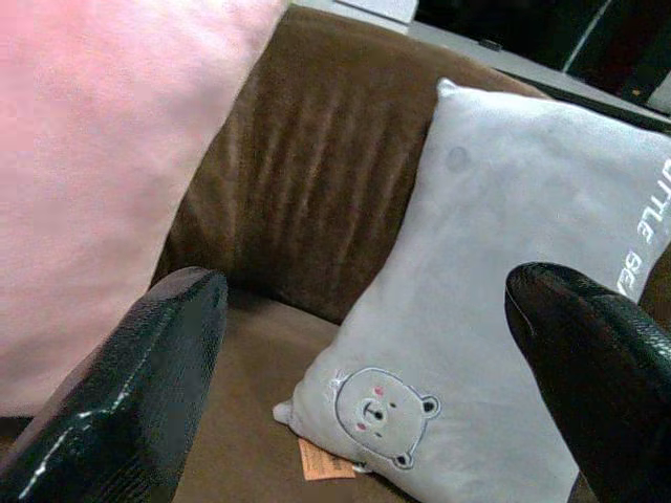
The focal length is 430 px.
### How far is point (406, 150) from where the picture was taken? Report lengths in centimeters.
It's 53.6 centimeters away.

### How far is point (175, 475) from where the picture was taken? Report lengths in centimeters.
About 7.5 centimeters.

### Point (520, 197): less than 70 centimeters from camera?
yep

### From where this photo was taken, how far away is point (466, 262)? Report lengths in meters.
0.377 meters, roughly.

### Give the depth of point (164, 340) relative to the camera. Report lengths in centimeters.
Approximately 6.7 centimeters.

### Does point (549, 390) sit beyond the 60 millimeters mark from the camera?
yep

